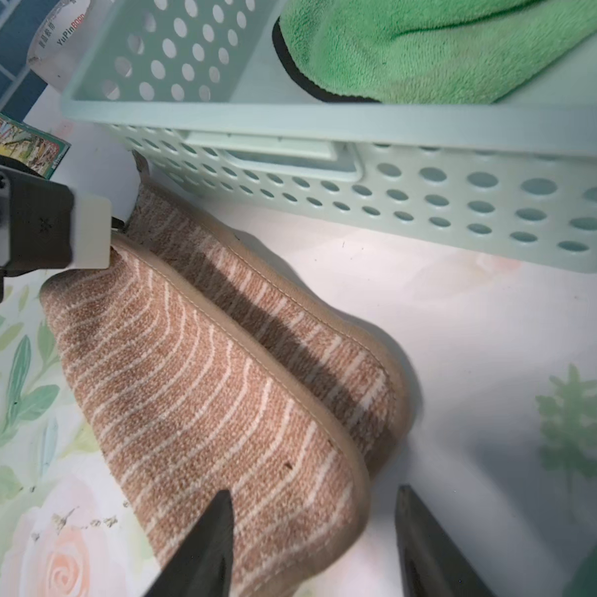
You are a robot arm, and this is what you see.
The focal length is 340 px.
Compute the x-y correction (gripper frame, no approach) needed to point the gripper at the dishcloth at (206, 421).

5.0 cm to the left, 3.5 cm down

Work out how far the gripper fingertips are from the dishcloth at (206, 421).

8.8 cm

